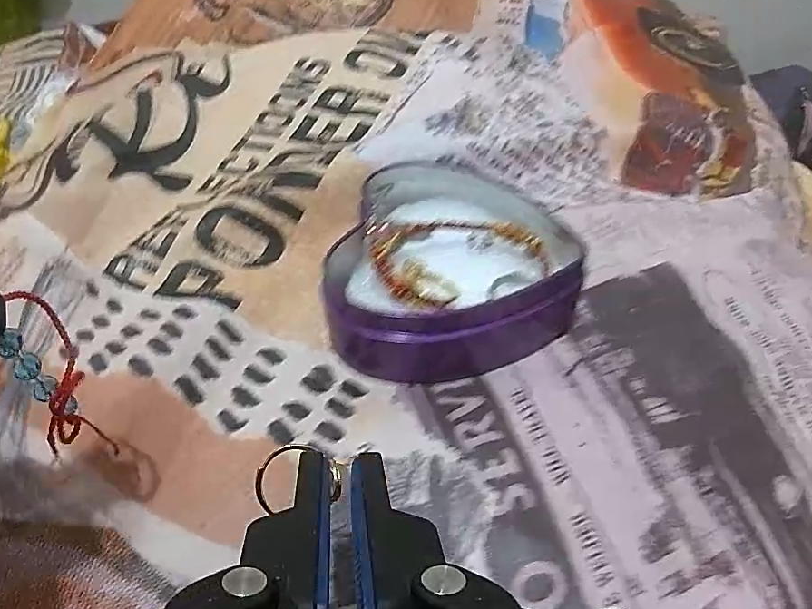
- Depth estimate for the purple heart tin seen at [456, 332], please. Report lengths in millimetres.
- Depth: 184 mm.
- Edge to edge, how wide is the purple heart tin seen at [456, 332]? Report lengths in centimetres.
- 10 cm or so.
